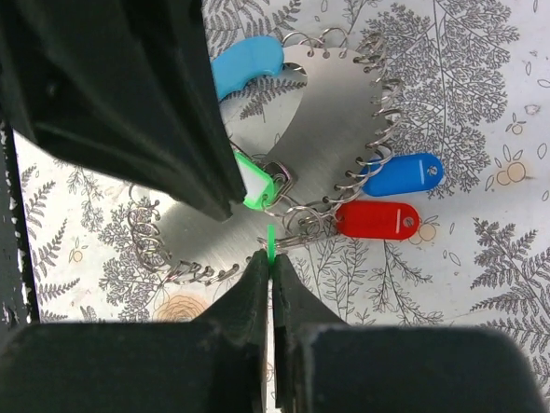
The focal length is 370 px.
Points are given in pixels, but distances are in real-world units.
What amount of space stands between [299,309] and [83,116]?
99mm

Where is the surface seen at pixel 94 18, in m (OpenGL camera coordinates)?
(-0.040, 0.041, -0.080)

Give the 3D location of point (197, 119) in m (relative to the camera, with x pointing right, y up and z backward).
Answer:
(-0.027, 0.031, -0.130)

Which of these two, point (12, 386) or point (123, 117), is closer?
point (12, 386)

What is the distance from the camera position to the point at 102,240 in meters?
0.251

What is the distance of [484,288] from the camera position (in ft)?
0.682

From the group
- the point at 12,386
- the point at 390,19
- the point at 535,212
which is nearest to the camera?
the point at 12,386

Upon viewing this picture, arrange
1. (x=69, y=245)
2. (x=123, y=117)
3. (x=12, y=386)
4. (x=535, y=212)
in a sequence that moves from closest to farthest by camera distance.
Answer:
1. (x=12, y=386)
2. (x=123, y=117)
3. (x=535, y=212)
4. (x=69, y=245)

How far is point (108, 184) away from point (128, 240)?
42mm

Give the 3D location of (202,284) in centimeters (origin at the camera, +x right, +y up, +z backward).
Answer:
(-4.7, -5.1, -23.7)

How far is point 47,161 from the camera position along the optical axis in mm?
262

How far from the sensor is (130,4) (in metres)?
0.102

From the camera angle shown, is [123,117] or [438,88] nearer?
[123,117]

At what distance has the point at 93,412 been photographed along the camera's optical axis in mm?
29

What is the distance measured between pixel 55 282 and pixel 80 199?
63 mm

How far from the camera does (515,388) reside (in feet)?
0.100

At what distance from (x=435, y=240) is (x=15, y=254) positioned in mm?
288

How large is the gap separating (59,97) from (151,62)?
34 mm

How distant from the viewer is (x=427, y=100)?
8.63 inches

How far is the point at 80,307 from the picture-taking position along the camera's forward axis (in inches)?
9.90

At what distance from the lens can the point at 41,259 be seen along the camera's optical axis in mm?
259

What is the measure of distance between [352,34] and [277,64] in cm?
5.1

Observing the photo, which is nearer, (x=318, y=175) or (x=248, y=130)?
(x=318, y=175)
